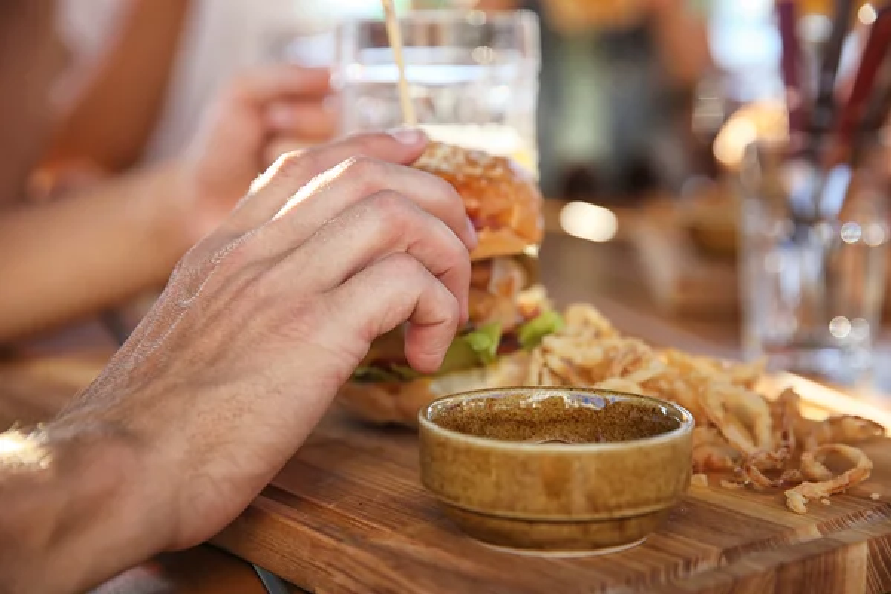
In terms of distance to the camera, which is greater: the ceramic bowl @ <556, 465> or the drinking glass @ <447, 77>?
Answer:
The drinking glass.
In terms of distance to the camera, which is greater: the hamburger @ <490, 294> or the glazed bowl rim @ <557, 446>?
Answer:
The hamburger.
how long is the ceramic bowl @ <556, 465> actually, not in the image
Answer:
0.077 metres.
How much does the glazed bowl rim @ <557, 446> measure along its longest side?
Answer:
0.082 metres.
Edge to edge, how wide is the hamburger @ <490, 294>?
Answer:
0.104 metres.
